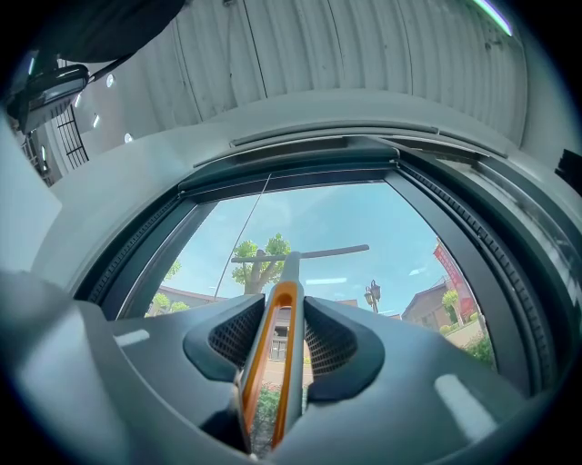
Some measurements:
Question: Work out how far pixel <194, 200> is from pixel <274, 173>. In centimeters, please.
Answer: Around 36.1 cm, point to point.

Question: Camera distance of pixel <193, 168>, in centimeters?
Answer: Around 59.2 cm.

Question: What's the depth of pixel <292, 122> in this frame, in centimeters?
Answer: It's 88.6 cm away.

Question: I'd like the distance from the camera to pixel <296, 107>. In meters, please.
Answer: Looks like 0.841 m.

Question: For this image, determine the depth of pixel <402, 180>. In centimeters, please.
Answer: Roughly 31.3 cm from the viewpoint.

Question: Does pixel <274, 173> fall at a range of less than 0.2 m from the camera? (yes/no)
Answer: No.

